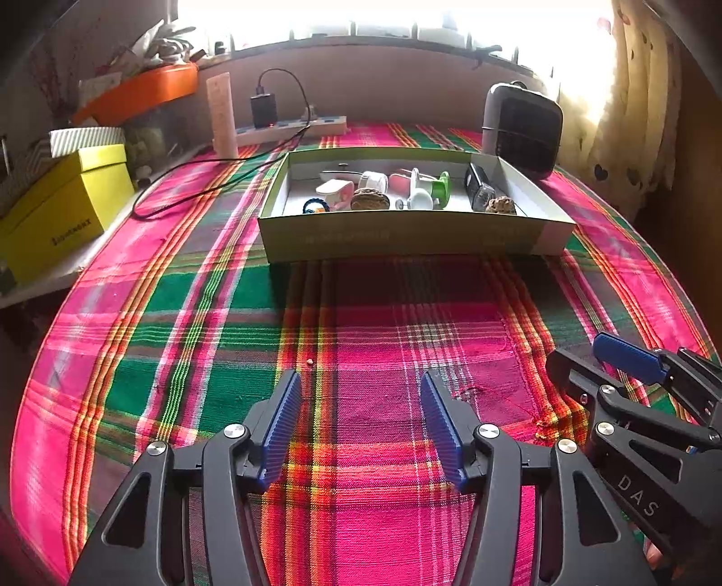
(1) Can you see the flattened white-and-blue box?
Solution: no
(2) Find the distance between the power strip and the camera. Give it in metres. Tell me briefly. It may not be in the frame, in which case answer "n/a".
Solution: Approximately 0.40 metres.
